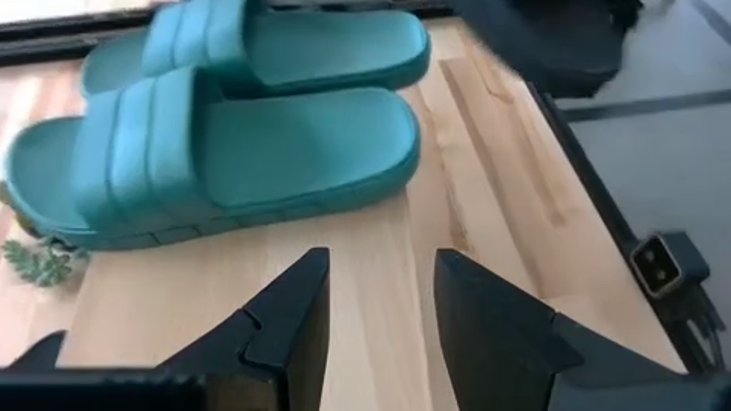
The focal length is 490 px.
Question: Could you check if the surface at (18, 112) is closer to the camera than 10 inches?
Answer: no

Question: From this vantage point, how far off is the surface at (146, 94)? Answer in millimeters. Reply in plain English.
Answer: From where the picture was taken, the surface at (146, 94) is about 292 millimeters away.

